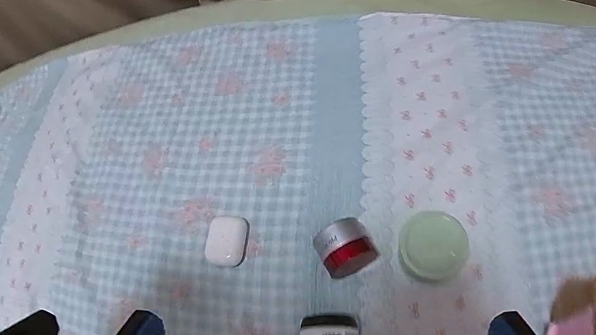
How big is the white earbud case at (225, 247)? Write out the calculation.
Physical span ≈ 6.0 cm
Edge pixels: (222, 267), (231, 216)
Span in the image = sqrt((231 - 222)^2 + (267 - 216)^2) = 52 px
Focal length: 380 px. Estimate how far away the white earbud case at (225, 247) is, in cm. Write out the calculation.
Distance = focal length * physical span / span in the image = 380 * 6.0 / 52 = 43.8 cm
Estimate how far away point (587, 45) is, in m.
0.49
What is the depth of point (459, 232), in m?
0.35
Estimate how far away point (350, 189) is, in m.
0.44
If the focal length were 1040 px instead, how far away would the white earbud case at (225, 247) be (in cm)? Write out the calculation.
Distance = focal length * physical span / span in the image = 1040 * 6.0 / 52 = 120.0 cm
